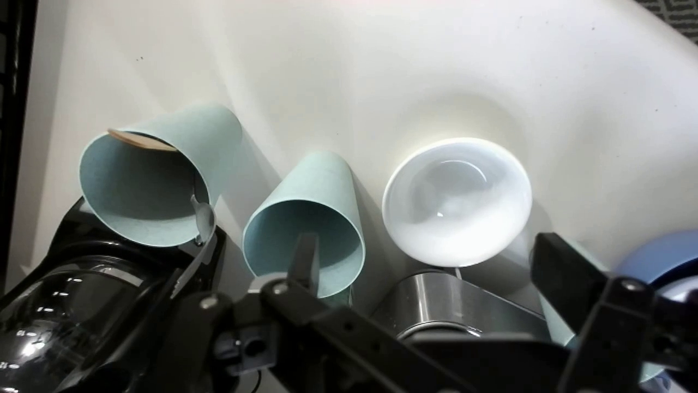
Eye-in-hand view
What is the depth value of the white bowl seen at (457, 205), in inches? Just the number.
15.8

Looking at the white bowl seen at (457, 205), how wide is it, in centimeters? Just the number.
13.5

